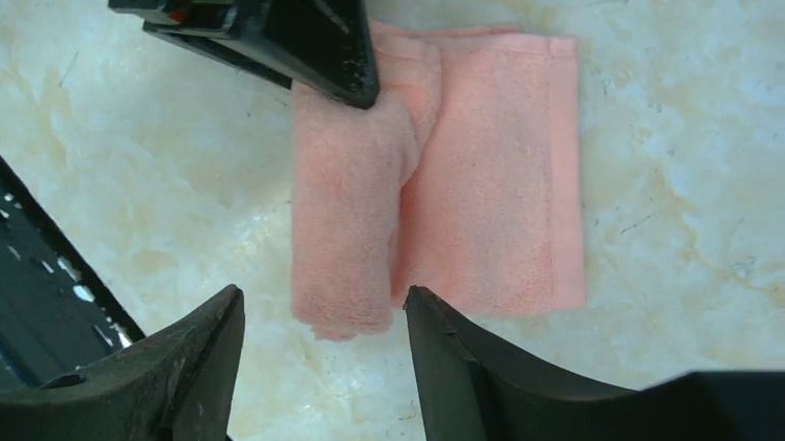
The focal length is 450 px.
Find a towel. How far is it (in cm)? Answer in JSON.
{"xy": [437, 199], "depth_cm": 21.0}
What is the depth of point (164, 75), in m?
0.226
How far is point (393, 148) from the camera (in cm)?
18.5
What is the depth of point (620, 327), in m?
0.228
